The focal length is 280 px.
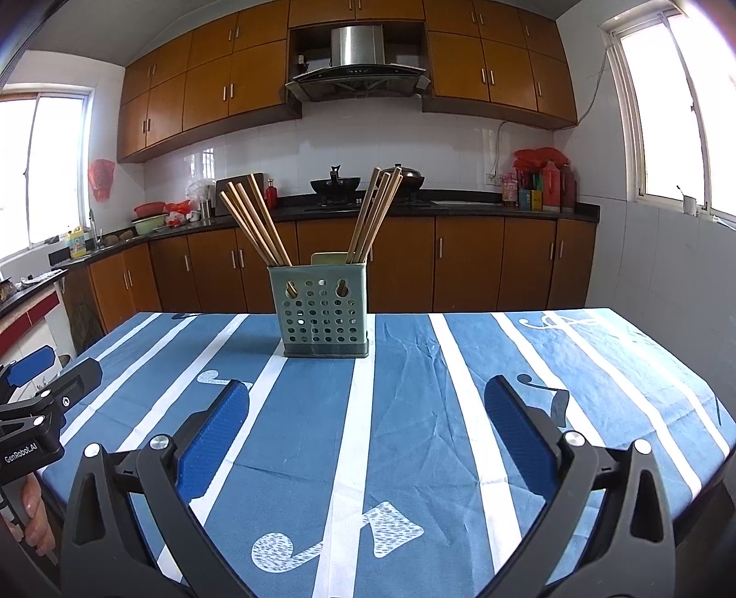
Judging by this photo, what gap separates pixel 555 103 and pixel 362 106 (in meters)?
1.434

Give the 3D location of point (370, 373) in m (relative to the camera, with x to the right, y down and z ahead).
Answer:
(0.003, 0.103, 0.384)

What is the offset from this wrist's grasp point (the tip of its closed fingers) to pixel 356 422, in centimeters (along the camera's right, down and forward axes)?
(-1.4, 10.1, 16.5)

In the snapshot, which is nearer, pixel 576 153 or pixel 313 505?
pixel 313 505

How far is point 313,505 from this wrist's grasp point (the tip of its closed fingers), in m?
0.163

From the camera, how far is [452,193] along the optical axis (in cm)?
195.1

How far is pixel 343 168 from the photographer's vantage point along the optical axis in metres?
1.921

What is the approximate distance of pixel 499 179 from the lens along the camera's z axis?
189.3cm

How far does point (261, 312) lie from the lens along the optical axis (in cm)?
171.1

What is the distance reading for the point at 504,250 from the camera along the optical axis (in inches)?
59.94

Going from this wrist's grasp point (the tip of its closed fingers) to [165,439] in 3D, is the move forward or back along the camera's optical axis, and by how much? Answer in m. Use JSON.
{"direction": "back", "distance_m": 0.067}

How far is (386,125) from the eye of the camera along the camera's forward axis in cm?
179.9

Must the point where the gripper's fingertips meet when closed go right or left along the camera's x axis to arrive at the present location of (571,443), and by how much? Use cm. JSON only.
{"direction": "right", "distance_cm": 5.9}

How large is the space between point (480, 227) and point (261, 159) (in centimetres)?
165.8

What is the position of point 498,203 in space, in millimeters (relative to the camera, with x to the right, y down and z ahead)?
(989, -719, 1901)

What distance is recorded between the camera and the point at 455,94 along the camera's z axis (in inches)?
54.21

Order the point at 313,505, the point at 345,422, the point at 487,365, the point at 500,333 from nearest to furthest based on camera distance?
the point at 313,505, the point at 345,422, the point at 487,365, the point at 500,333

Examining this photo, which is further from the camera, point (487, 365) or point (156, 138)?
point (156, 138)

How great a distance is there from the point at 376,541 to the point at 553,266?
1.855m

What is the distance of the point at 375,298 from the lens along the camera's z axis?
1.659m

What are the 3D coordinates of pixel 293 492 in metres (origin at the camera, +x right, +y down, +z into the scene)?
(-0.067, 0.174, 0.205)

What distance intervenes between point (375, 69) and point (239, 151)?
1235 mm

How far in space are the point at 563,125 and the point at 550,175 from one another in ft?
1.832

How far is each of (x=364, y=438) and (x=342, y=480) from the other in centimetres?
5.8

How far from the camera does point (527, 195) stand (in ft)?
5.705

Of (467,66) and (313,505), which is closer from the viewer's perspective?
(313,505)

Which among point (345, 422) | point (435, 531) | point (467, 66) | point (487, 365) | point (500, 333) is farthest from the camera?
point (467, 66)
